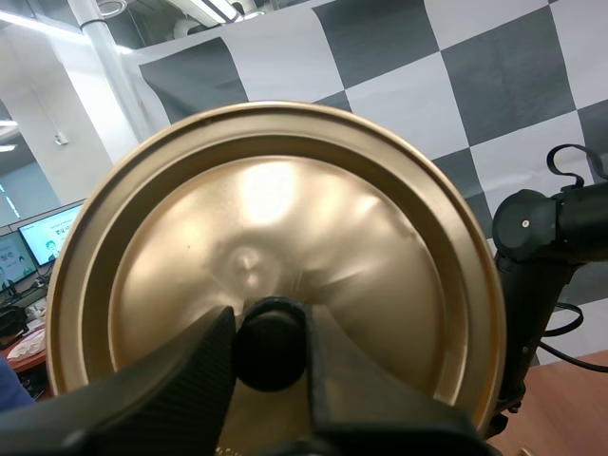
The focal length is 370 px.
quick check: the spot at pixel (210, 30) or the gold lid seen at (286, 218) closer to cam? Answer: The gold lid seen at (286, 218) is closest.
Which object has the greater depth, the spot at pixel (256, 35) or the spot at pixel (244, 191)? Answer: My answer is the spot at pixel (256, 35).
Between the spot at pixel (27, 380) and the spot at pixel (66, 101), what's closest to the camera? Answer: The spot at pixel (27, 380) is nearer.
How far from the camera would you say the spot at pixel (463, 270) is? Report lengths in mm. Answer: Approximately 143 mm.
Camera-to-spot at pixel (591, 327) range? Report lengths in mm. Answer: Around 611 mm.
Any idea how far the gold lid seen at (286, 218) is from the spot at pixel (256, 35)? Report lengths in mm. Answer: Straight line: 552 mm.
